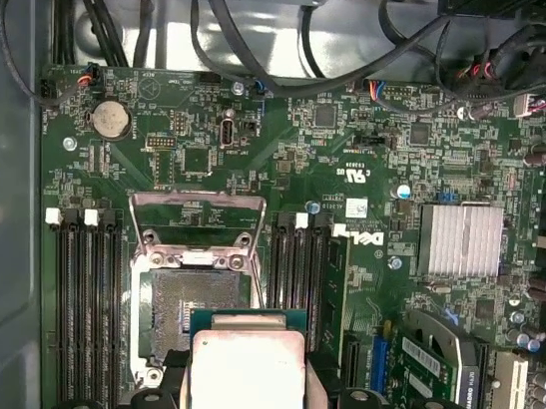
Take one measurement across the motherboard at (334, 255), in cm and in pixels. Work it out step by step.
True size: about 30.8 cm
Opposite edges: (42, 235), (538, 270)
Size in pixels = sqrt((538 - 42)^2 + (270 - 235)^2) = 497 px
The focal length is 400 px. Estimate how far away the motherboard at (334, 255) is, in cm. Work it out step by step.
Depth = focal length * true size / size in pixels = 400 * 30.8 / 497 = 24.8 cm
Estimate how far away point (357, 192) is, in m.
0.239
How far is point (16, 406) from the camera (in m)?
0.219
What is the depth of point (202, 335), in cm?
14.4
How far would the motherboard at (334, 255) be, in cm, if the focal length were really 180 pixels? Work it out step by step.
Depth = focal length * true size / size in pixels = 180 * 30.8 / 497 = 11.2 cm
